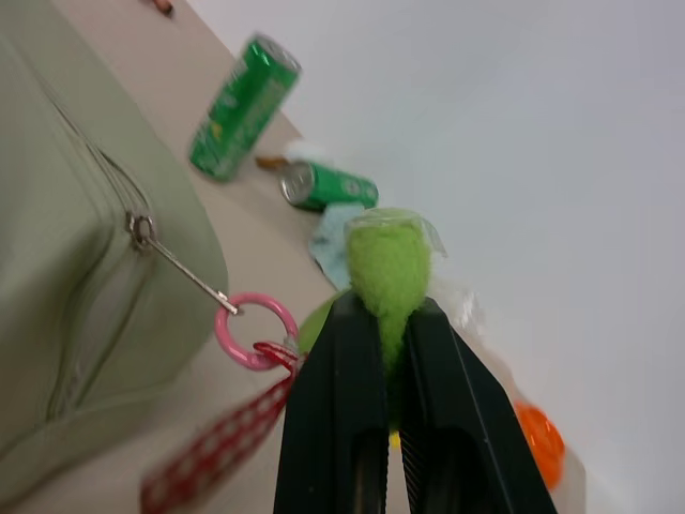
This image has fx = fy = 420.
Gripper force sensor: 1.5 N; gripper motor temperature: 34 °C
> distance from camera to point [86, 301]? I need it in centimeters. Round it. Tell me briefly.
Estimated at 12cm.
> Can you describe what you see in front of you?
My dark gripper is closed around something soft and bright green, with a zipped grey-green bag, two green cans and an orange object nearby on a pale surface against a plain light wall.
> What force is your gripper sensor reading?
My gripper force sensor reads 1.5 N.
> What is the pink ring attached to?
The pink ring hangs from the zipper pull of the grey-green bag.
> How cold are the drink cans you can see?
I can't tell from the image.
